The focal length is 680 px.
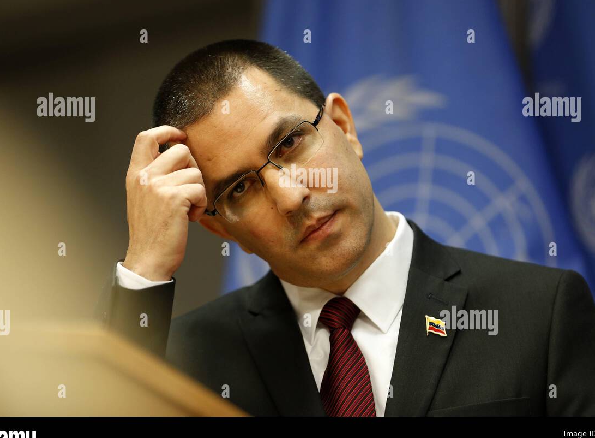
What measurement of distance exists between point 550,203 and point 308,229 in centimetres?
108

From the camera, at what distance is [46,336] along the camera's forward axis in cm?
144

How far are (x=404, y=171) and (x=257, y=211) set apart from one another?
2.86ft

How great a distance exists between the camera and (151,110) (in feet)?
7.94

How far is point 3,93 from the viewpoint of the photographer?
261 centimetres

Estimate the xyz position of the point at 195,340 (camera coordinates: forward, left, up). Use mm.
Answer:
(2265, 337, -401)

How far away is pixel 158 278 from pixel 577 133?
1672mm

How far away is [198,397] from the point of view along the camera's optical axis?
1.41m

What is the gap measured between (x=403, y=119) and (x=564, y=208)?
0.69 metres

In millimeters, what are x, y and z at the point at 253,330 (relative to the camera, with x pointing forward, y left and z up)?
(2188, 139, -355)

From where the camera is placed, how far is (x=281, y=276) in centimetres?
215

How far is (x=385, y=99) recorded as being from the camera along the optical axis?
2.71 meters

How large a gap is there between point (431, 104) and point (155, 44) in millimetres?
1106

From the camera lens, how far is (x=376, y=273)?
82.1 inches

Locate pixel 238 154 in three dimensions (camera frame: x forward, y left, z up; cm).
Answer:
(197, 17, 19)

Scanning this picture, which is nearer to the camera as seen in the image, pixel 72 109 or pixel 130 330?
pixel 130 330

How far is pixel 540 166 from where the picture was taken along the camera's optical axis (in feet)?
8.46

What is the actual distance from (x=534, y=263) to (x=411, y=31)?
3.49 ft

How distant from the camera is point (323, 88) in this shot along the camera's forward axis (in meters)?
2.75

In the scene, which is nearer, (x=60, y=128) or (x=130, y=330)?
(x=130, y=330)

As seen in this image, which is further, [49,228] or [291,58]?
[49,228]
